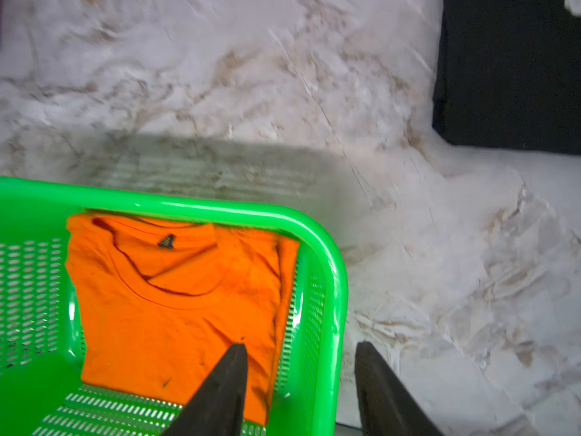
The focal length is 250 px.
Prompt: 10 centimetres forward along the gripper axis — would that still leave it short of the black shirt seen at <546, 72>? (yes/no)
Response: Yes.

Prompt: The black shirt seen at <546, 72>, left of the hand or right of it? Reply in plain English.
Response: From the hand's current position, the black shirt seen at <546, 72> is to the right.

